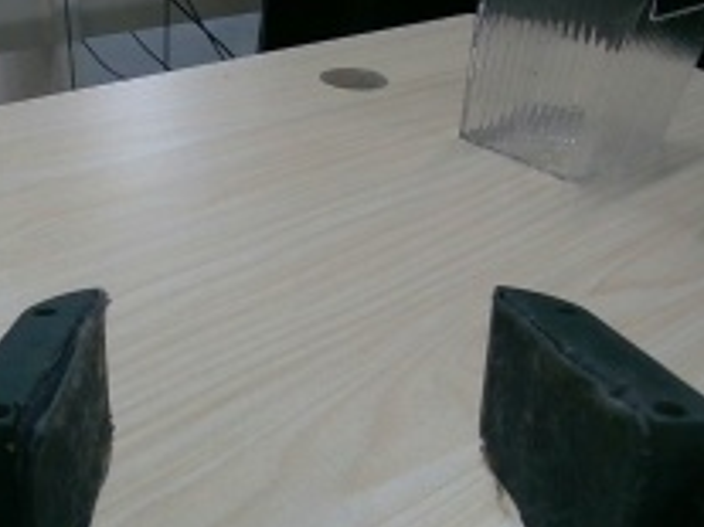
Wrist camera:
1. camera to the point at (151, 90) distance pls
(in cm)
Roughly 48.4cm from the viewpoint.
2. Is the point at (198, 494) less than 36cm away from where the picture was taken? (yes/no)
yes
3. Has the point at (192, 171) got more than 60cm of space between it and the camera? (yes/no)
no
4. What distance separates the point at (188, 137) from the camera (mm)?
Somewhere near 421mm.
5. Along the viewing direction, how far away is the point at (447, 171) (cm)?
That's 41.6cm.
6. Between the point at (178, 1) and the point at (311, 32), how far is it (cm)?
About 34.3cm.
